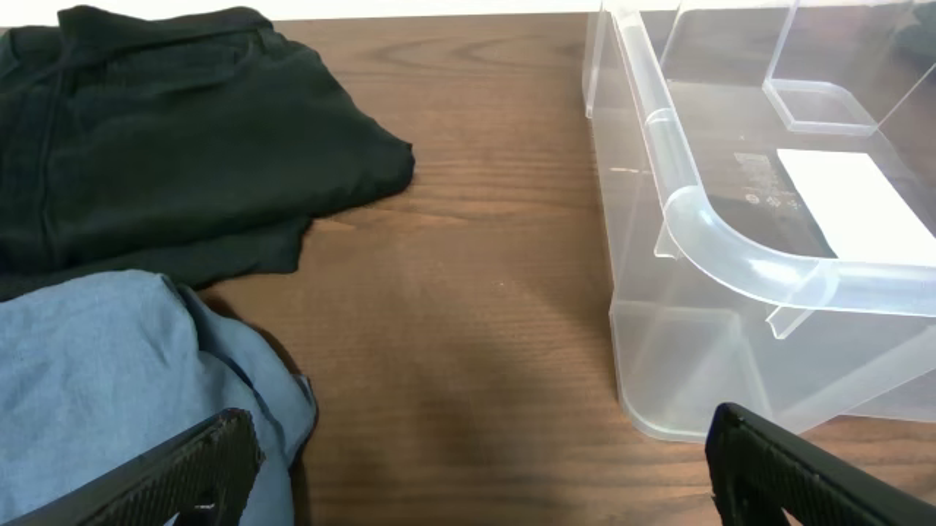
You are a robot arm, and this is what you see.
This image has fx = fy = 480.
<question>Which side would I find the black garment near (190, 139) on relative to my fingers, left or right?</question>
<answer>Left</answer>
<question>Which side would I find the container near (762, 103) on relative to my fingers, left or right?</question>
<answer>Right</answer>
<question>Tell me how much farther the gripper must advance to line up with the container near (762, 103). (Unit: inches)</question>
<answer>14in</answer>
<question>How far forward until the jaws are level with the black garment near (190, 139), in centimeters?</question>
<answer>22cm</answer>
